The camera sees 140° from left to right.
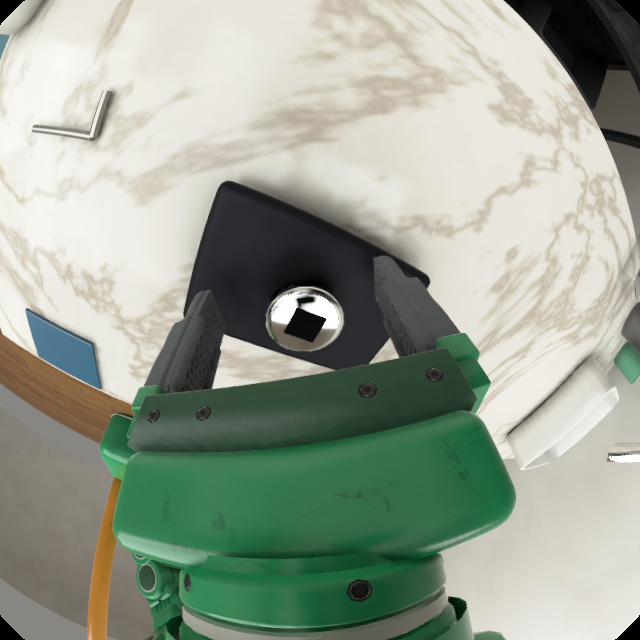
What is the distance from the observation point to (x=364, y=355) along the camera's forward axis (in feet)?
0.697

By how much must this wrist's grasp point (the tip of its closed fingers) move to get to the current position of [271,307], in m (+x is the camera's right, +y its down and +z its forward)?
(-0.013, 0.009, -0.003)

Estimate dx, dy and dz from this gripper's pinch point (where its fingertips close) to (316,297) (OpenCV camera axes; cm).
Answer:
(1.3, 0.3, -0.6)

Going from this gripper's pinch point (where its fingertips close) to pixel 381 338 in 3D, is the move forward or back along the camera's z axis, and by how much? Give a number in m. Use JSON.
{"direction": "forward", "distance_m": 0.051}

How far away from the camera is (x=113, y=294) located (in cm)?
19.5

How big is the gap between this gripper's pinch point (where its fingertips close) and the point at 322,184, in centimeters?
8.0

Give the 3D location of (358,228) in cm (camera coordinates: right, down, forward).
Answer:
(2.8, -6.8, 18.5)

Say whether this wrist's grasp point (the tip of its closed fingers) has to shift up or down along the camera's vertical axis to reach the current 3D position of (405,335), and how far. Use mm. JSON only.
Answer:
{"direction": "down", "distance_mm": 22}

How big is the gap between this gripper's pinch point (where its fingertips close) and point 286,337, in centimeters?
2.9

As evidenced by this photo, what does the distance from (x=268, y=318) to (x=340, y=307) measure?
43 millimetres

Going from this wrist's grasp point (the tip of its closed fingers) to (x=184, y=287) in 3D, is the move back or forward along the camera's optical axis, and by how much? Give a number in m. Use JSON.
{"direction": "forward", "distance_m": 0.048}

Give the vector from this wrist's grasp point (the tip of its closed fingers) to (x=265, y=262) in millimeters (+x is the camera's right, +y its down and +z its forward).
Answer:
(-19, -20, 8)

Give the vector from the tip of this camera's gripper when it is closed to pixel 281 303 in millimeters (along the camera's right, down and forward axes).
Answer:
(-7, 7, -5)

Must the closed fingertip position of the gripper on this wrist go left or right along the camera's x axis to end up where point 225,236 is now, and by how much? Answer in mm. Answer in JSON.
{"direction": "left", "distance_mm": 42}

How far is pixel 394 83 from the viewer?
0.121 meters

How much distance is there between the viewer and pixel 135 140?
0.125 meters

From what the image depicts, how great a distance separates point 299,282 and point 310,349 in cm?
4.5

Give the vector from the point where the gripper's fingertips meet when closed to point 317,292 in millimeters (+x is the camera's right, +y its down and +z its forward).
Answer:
(14, 1, -7)

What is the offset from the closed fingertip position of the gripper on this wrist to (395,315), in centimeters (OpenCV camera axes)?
(5.0, 1.4, -3.4)

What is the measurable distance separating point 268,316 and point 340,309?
0.042 m
